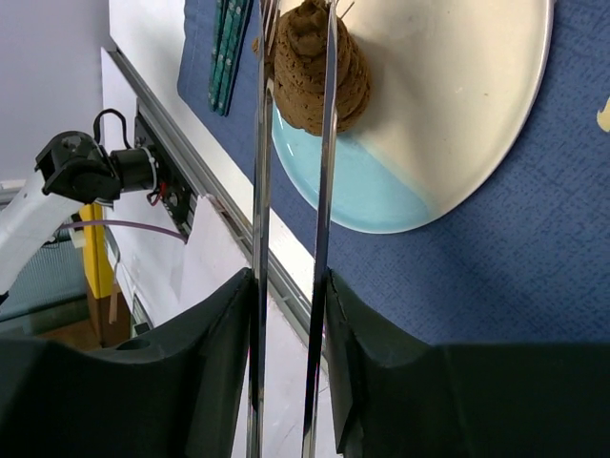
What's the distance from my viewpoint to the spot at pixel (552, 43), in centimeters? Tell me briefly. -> The distance from the camera to the spot at pixel (552, 43) is 15.9 centimeters.
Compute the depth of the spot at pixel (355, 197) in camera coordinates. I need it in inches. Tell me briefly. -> The spot at pixel (355, 197) sits 10.4 inches from the camera.
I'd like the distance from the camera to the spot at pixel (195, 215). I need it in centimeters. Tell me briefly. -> Looking through the camera, the spot at pixel (195, 215) is about 50.5 centimeters away.
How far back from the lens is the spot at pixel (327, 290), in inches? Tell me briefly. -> In camera coordinates, the spot at pixel (327, 290) has a depth of 5.0 inches.
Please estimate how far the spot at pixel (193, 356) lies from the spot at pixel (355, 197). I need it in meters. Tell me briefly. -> The spot at pixel (193, 356) and the spot at pixel (355, 197) are 0.209 meters apart.
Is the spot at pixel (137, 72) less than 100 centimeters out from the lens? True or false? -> true
